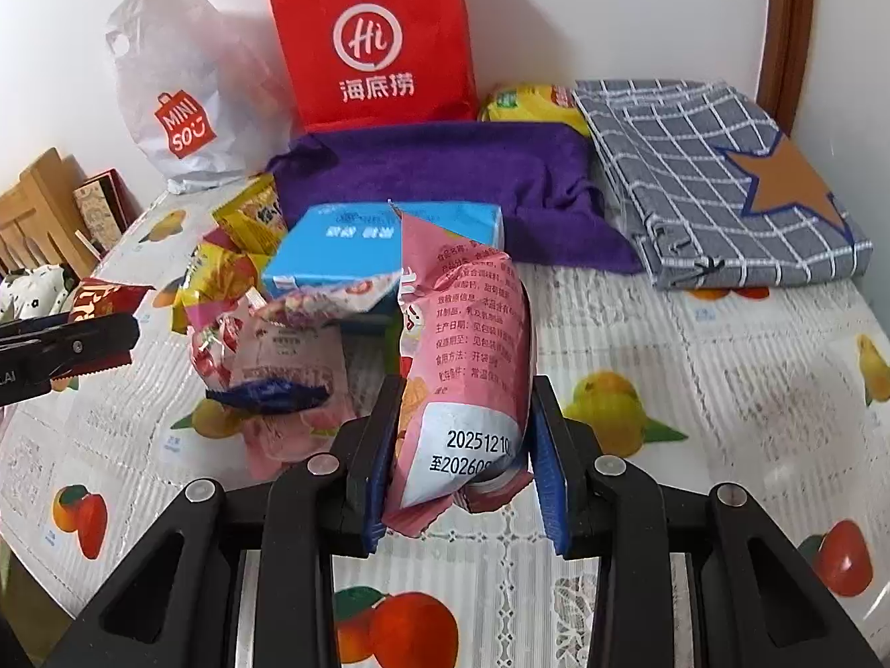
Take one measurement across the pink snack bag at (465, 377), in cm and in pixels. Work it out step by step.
True size ≈ 3.1 cm
Edges: (403, 374), (530, 382)
Apparent size = sqrt((530 - 403)^2 + (382 - 374)^2) = 127 px
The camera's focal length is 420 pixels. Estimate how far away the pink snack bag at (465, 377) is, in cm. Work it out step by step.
Depth = focal length * true size / apparent size = 420 * 3.1 / 127 = 10.3 cm
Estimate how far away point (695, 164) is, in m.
0.380
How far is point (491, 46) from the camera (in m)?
0.507
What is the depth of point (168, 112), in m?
0.420
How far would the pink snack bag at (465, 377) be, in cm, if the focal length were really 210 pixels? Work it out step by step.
Depth = focal length * true size / apparent size = 210 * 3.1 / 127 = 5.1 cm
